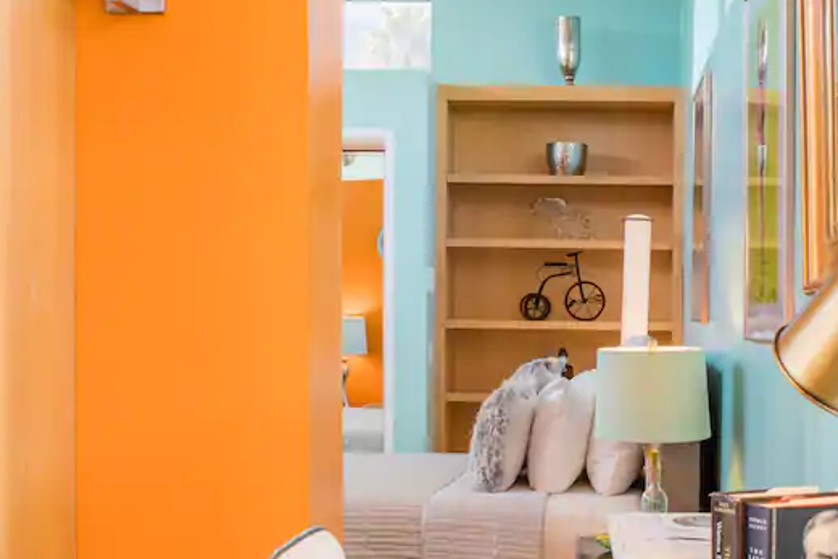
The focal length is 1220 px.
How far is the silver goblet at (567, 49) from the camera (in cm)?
651.6
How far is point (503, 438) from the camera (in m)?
4.211
